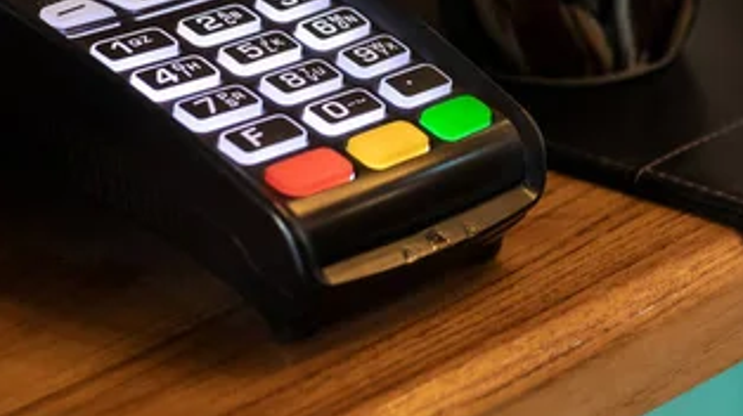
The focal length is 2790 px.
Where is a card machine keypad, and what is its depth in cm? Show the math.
Position in the image: (268, 67)
Edge pixels: (60, 1), (462, 138)
Size in pixels = √((462 - 60)² + (138 - 1)²) = 425 px
Actual size ≈ 9.6 cm
Distance from the camera = focal length × actual size / size in pixels = 2790 × 9.6 / 425 = 63.0 cm
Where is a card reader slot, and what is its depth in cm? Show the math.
Position in the image: (412, 195)
Edge pixels: (308, 237), (524, 150)
Size in pixels = √((524 - 308)² + (237 - 150)²) = 233 px
Actual size ≈ 5.1 cm
Distance from the camera = focal length × actual size / size in pixels = 2790 × 5.1 / 233 = 61.1 cm
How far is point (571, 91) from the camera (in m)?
0.723
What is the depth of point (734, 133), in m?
0.691
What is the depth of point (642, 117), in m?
0.703
